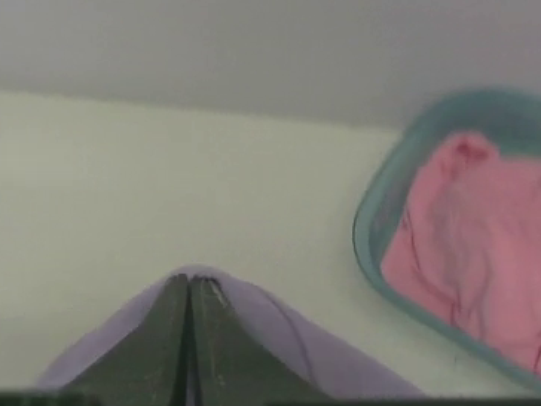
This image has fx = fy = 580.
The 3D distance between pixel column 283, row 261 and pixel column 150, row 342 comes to 0.532 meters.
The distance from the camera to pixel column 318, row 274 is 0.614 meters.
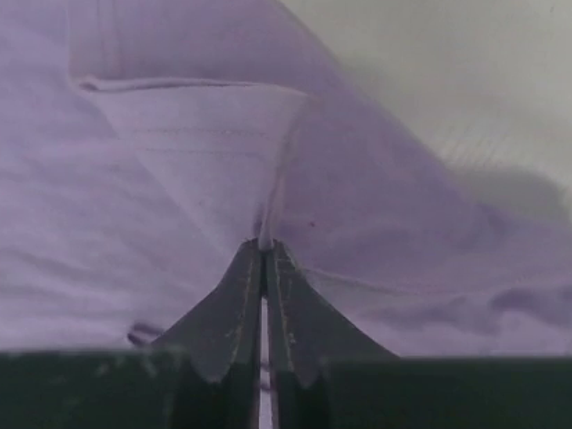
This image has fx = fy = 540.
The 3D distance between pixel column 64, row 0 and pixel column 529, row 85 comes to 0.208 meters.
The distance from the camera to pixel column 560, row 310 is 0.232 meters.
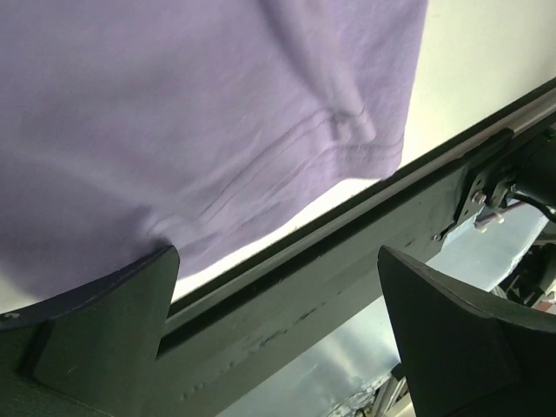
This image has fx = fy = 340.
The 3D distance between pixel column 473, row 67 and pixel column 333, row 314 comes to 0.220 meters.
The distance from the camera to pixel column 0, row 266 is 0.112 meters.
